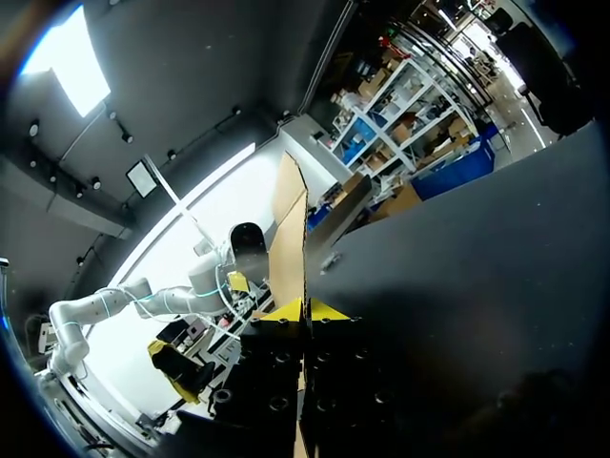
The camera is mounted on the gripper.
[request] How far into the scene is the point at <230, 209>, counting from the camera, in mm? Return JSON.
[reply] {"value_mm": 3313}
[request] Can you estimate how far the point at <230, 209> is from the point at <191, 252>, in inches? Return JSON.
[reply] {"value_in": 40.0}
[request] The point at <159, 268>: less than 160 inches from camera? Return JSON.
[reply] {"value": true}
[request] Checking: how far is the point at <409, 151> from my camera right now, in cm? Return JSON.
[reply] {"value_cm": 249.6}
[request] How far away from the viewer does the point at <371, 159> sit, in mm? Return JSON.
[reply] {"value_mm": 3056}
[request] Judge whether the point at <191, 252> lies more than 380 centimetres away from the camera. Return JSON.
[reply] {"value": false}
